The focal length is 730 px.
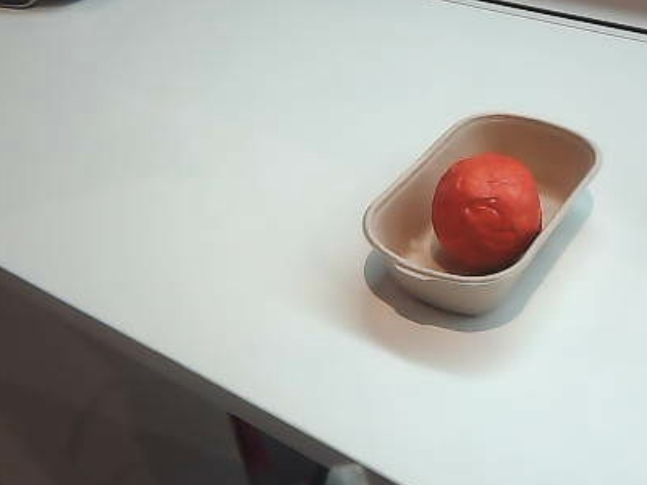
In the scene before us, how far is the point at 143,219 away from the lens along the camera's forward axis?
0.573m

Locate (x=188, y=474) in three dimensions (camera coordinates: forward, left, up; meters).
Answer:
(0.916, 0.160, -0.278)

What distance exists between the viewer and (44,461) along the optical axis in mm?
1007

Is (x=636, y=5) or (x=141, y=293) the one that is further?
(x=636, y=5)

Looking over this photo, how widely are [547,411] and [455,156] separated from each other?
0.210 metres

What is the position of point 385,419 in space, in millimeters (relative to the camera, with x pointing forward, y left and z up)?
(414, -35, -99)

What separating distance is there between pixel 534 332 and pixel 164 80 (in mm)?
460

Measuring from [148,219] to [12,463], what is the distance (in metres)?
0.633

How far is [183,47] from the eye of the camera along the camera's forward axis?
787 mm

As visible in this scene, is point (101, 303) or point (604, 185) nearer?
point (101, 303)

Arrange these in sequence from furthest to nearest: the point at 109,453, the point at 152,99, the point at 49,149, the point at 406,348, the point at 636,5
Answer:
the point at 109,453, the point at 636,5, the point at 152,99, the point at 49,149, the point at 406,348

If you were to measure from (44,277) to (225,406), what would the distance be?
0.171 metres

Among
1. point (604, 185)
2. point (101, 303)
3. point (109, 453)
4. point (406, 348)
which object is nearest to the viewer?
point (406, 348)

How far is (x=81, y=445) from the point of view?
0.940 meters

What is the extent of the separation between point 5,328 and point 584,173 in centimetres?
60.5

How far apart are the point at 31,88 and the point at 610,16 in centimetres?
60.1

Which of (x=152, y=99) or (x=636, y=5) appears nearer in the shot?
(x=152, y=99)

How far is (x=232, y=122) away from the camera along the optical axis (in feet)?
2.191

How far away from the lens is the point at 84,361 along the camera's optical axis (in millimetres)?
801

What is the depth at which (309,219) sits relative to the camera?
0.553 m

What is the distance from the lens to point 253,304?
0.492 meters

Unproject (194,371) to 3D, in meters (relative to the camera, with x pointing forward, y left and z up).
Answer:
(0.456, 0.077, -0.077)

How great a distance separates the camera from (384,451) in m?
0.400
